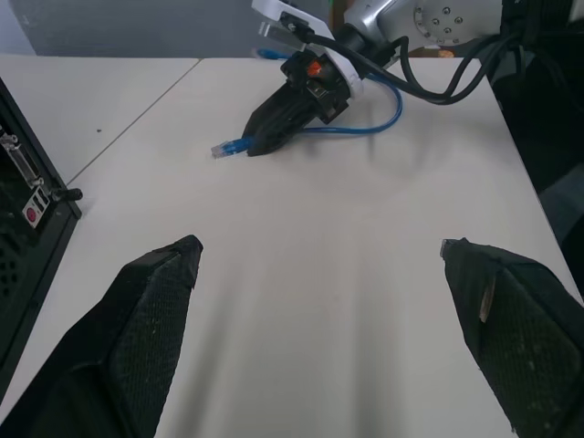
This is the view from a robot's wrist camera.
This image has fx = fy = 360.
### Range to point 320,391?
Point 320,391 appears at a camera distance of 0.183 metres.

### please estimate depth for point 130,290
In this image, the depth of point 130,290 is roughly 0.068 metres.

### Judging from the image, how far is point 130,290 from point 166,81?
The real-world distance between point 130,290 and point 166,81 is approximately 0.478 metres.

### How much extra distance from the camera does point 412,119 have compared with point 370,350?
Compared with point 370,350, point 412,119 is farther from the lens by 0.171 metres.

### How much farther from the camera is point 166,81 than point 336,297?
The distance from the camera to point 166,81 exceeds that to point 336,297 by 0.256 metres.

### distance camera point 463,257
As far as I can tell, point 463,257 is 0.089 metres from the camera.

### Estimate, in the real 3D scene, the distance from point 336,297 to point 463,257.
A straight line from point 336,297 to point 463,257 would be 0.139 metres long.

